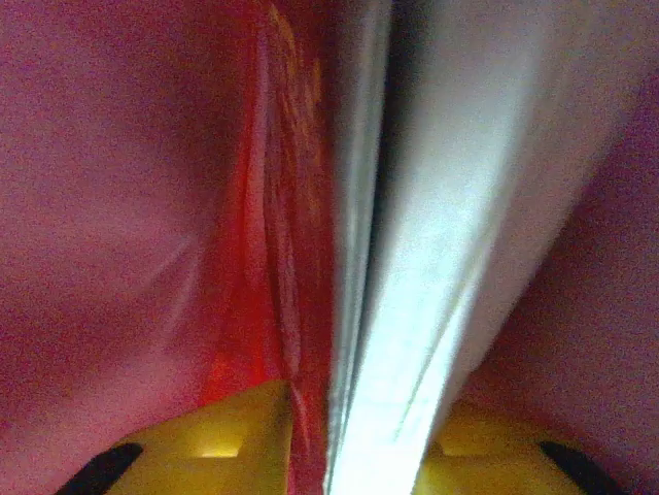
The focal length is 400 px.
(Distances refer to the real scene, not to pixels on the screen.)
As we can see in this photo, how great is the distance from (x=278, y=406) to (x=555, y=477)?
0.152 feet

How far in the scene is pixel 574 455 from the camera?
6.0 centimetres

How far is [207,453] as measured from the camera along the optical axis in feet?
0.219

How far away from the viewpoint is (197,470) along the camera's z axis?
2.29 inches

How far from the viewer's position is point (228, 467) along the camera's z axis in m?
0.058

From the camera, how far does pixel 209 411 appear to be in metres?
0.074

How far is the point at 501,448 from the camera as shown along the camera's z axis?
0.062 metres

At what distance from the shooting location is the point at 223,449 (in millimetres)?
68

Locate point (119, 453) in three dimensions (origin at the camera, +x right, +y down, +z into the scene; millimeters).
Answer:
(-32, 31, 61)

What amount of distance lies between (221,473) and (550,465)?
0.047m

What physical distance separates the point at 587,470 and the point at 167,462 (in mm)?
60

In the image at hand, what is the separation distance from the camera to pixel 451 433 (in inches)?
2.73

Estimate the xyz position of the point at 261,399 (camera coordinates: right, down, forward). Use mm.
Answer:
(-14, 29, 79)

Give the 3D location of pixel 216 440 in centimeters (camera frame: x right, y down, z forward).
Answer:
(-2.0, 3.3, 6.9)

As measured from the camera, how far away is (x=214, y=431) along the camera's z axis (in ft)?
0.230
